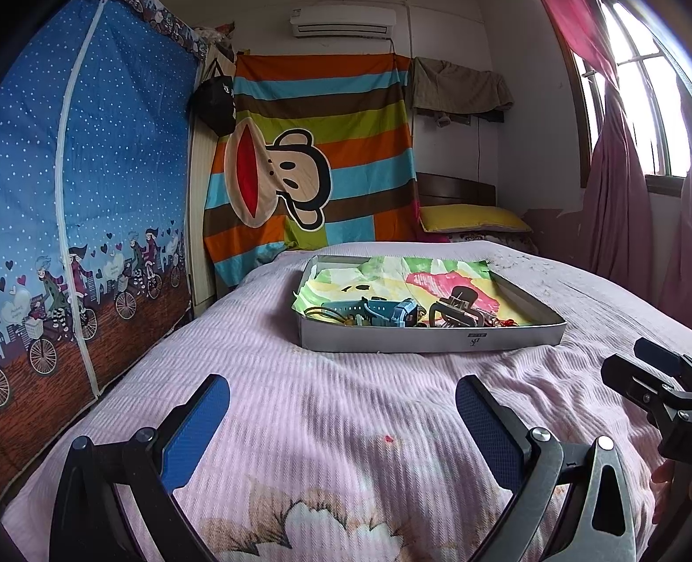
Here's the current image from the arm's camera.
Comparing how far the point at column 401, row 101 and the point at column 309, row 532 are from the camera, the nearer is the point at column 309, row 532.
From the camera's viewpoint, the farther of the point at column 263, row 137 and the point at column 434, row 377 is the point at column 263, row 137.
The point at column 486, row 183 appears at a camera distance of 1.75 m.
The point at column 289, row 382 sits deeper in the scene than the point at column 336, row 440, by 0.05 m.
